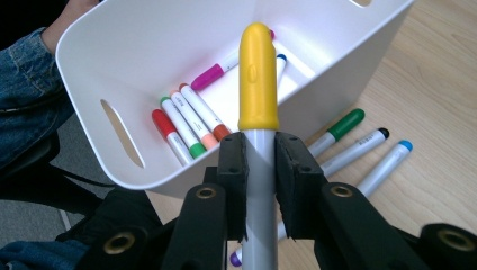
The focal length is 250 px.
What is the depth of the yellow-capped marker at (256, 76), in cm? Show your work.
Real span ≈ 1.6 cm
Endpoints: (240, 76), (276, 76)
Span in pixels = 276 - 240 = 36 px
Depth = focal length * real span / span in pixels = 250 * 1.6 / 36 = 11.1 cm
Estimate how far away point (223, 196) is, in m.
0.07
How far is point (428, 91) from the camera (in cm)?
27.7
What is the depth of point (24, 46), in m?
0.29
